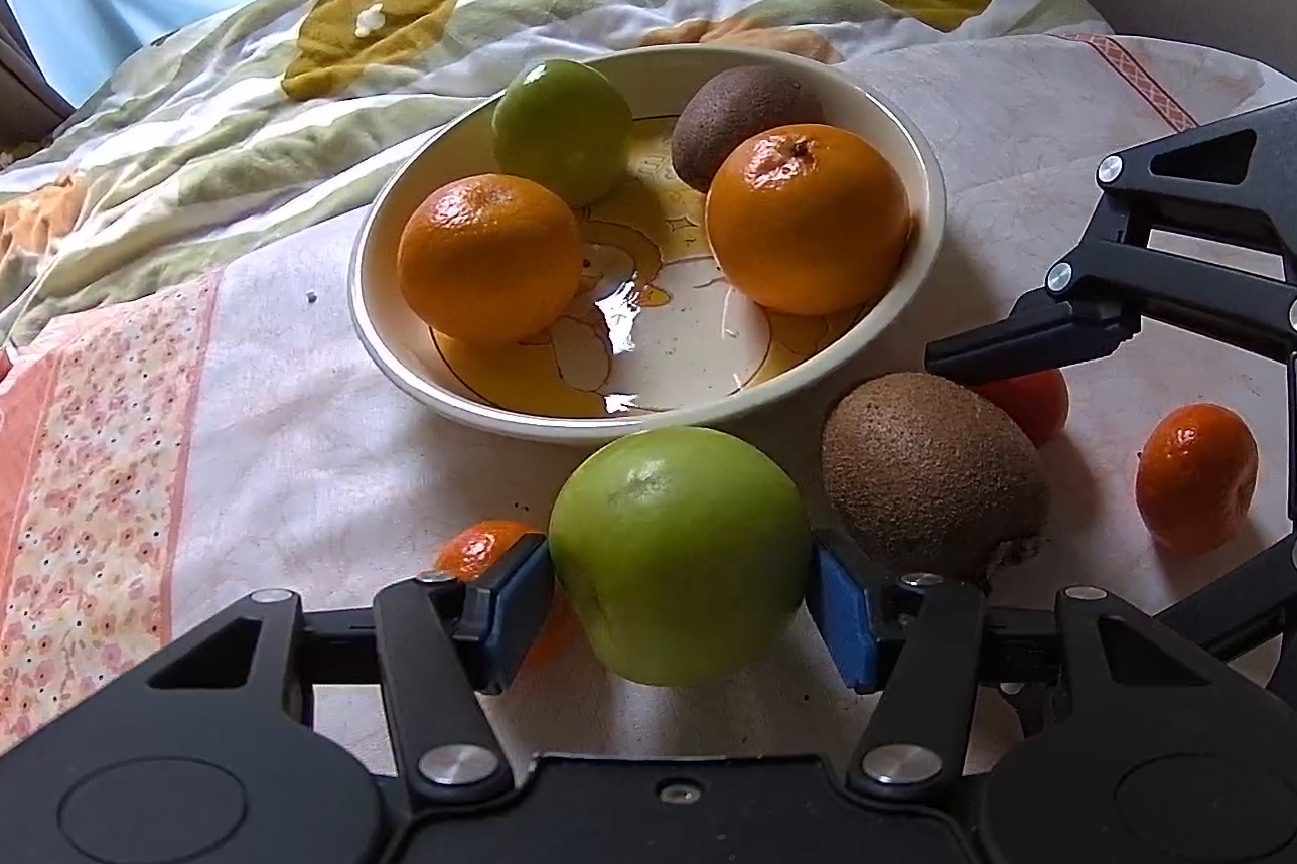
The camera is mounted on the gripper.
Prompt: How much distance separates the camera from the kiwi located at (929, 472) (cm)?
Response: 15.7

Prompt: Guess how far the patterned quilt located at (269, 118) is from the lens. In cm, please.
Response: 78.3

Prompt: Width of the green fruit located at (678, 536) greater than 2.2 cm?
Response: yes

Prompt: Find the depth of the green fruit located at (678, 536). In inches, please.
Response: 5.3

